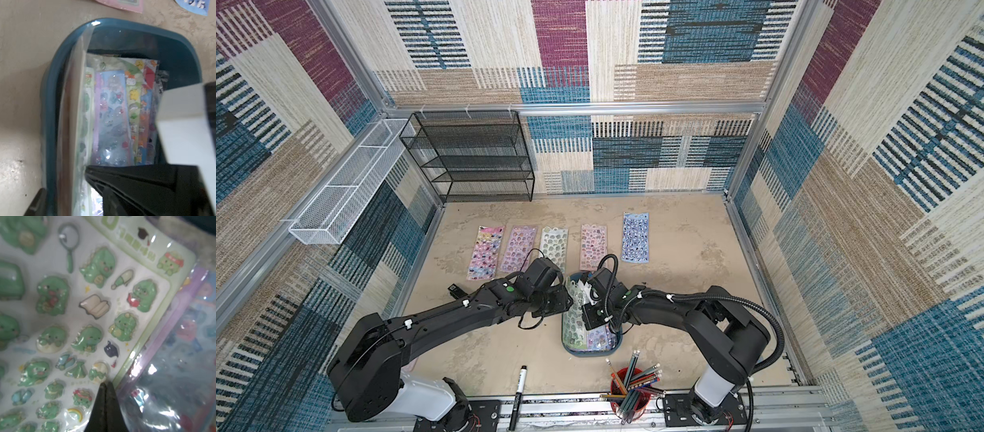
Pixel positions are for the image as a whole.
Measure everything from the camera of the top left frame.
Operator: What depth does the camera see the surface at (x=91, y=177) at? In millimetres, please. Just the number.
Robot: 159
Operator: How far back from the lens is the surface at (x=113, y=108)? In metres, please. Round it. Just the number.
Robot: 0.19
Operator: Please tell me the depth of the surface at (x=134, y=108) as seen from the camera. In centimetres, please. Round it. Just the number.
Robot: 20
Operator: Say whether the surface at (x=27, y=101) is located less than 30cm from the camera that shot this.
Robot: Yes
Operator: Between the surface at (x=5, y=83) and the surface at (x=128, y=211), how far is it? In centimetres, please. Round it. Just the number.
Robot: 13
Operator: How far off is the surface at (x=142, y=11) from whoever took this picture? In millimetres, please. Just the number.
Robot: 208
